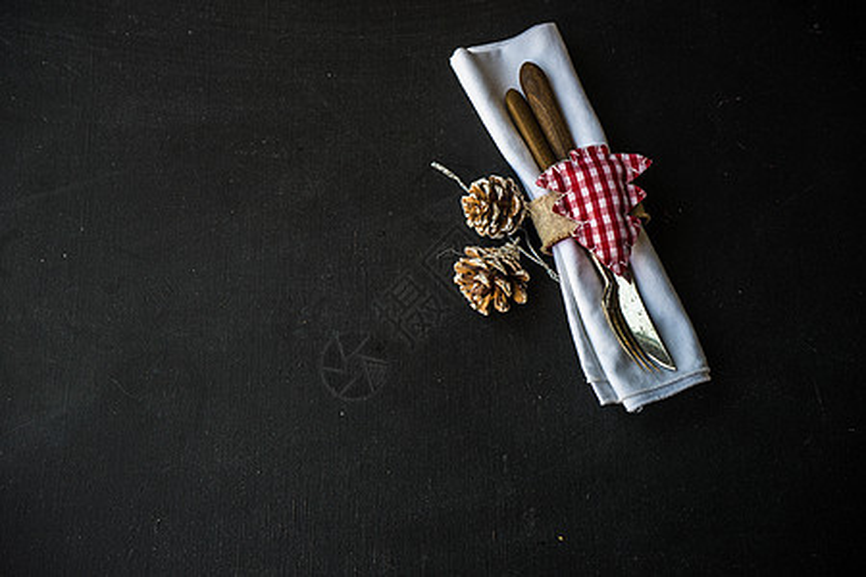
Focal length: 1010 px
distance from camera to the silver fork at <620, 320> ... 65.1 cm
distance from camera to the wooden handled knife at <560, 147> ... 67.4 cm
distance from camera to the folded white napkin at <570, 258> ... 65.7 cm
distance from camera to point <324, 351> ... 66.4 cm
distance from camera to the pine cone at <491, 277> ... 65.1 cm
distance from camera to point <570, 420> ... 65.6 cm
